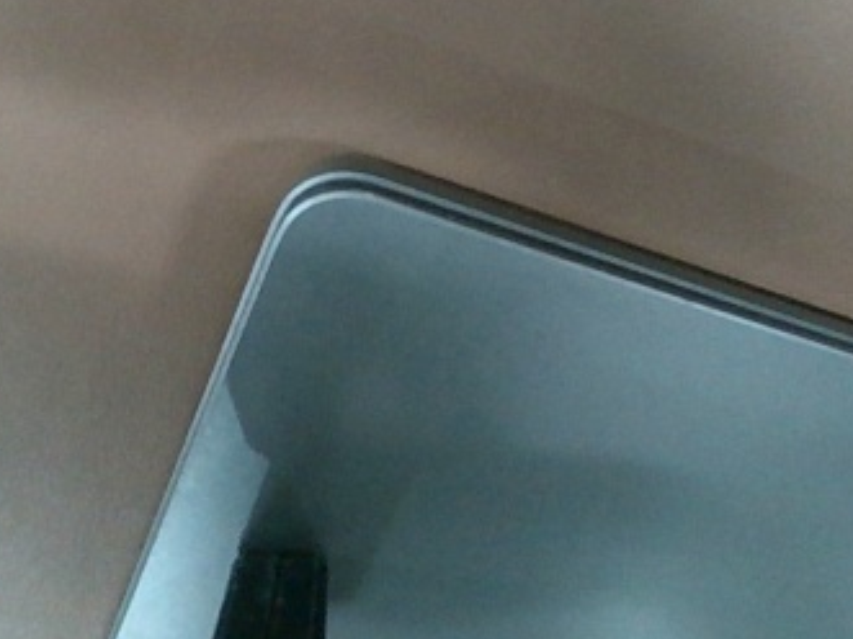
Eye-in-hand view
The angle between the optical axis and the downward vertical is 35 degrees.
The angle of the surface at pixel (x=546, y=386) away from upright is 89 degrees.
